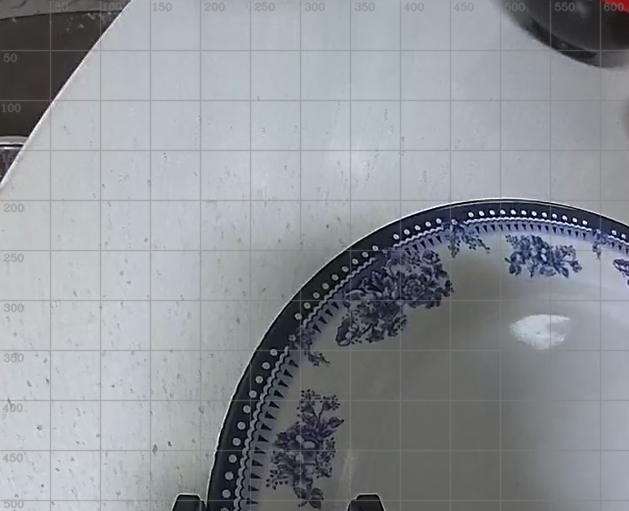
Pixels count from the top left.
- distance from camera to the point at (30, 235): 20.2 cm
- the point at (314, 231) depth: 20.8 cm
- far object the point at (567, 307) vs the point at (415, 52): the point at (415, 52)
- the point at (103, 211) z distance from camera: 21.0 cm
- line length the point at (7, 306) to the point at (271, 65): 17.4 cm
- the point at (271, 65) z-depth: 26.9 cm
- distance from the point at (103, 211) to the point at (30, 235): 3.3 cm
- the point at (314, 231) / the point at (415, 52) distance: 14.4 cm
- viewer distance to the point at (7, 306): 18.2 cm
